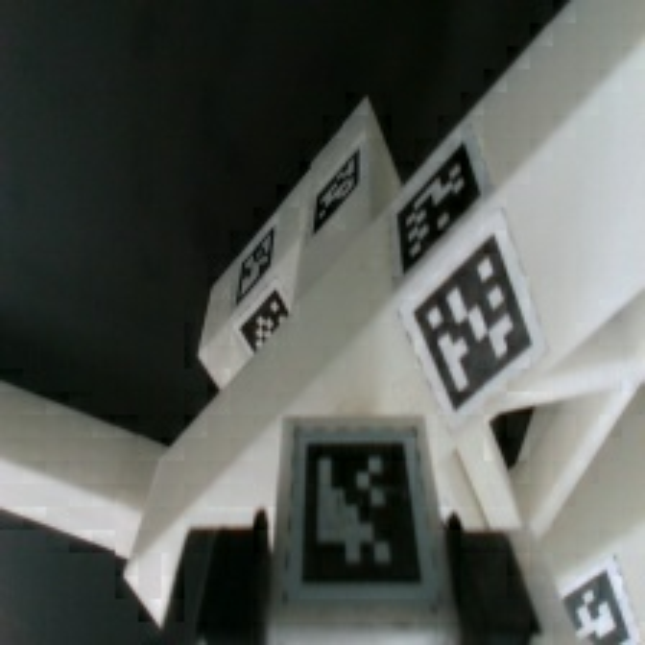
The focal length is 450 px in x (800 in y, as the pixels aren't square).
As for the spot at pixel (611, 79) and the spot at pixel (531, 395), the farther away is the spot at pixel (531, 395).
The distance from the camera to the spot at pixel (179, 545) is one hundred thirty-seven millimetres.
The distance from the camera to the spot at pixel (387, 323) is one hundred twelve millimetres.
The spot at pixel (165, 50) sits one hundred ninety-two millimetres from the camera.
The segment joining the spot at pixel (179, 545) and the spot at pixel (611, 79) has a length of one hundred twenty-nine millimetres.
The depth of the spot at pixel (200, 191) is two hundred eleven millimetres.
